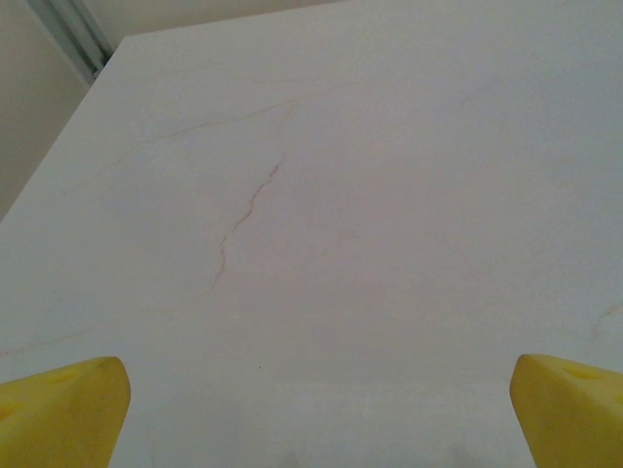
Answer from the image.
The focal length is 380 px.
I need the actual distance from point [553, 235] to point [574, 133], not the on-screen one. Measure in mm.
78 mm.
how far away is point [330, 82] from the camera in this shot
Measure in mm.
299 mm.
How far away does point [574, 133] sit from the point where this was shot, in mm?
224 mm.
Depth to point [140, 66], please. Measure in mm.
375 mm.
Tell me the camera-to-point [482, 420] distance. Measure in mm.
149 mm.
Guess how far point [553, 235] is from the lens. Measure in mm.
189 mm.
